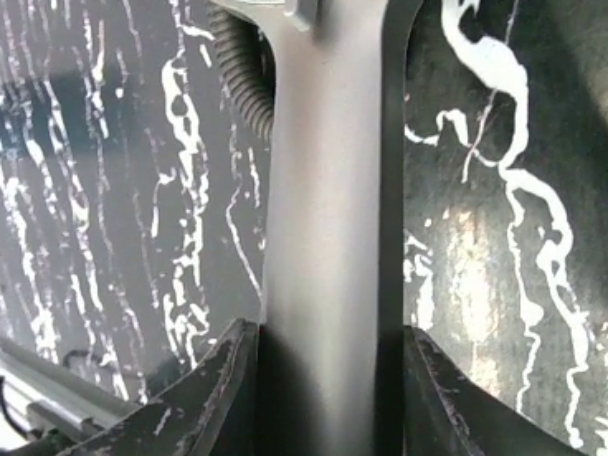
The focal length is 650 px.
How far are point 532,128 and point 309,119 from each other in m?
0.07

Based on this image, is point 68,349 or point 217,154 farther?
point 68,349

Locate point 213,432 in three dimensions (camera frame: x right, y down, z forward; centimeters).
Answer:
(-1.2, 2.7, 8.4)

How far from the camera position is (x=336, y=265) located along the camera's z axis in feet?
0.43

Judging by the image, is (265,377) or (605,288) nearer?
(265,377)

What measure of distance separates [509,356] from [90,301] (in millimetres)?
341

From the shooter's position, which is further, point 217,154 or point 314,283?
point 217,154

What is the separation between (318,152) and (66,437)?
494mm

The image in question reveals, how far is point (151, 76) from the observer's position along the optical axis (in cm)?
32.3

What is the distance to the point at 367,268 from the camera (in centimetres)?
13.1

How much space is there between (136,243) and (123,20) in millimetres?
123

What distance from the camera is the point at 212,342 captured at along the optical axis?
334mm

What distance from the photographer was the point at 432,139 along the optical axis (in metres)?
0.20

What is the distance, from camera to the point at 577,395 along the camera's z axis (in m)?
0.18

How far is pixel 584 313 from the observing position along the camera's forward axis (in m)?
0.17

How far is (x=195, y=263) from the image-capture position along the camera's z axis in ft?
1.08

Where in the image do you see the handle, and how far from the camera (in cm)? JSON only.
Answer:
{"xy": [332, 253], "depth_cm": 13.1}

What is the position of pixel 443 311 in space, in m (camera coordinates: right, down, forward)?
(0.046, 0.027, 0.208)
